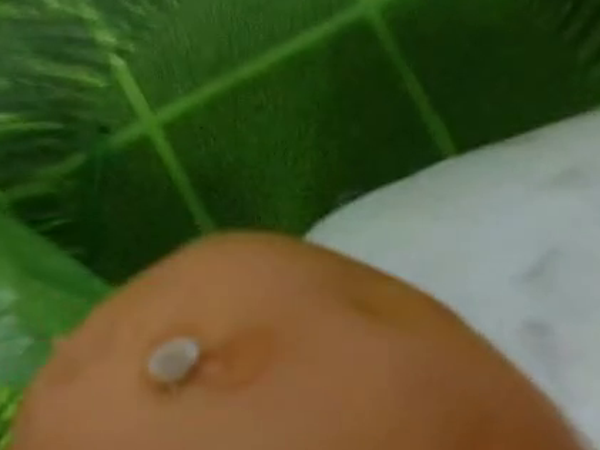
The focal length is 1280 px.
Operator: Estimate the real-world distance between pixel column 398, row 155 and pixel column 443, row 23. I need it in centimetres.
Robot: Estimated: 2.5cm.
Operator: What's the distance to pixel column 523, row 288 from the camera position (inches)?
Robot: Roughly 6.9in from the viewpoint.
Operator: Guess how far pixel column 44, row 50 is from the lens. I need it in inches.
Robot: I'd say 8.6in.
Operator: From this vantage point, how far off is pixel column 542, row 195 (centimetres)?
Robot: Its depth is about 18.1cm.
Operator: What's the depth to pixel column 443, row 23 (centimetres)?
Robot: Looks like 22.9cm.
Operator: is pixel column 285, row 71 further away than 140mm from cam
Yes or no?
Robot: yes
